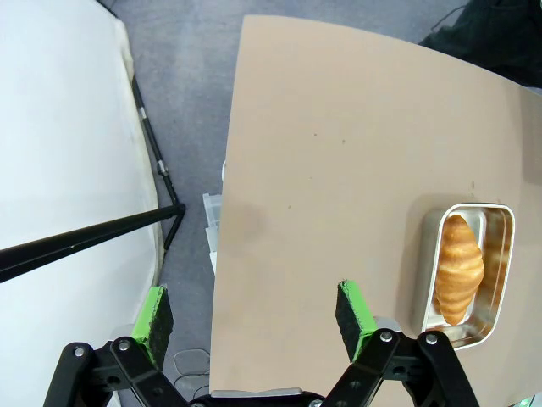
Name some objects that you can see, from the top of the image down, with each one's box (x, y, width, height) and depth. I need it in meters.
black metal stand: [0, 78, 185, 205], 0.273 m
clear plastic container: [202, 193, 20, 36], 1.139 m
silver metal tray: [412, 204, 103, 145], 0.328 m
croissant: [435, 215, 49, 111], 0.309 m

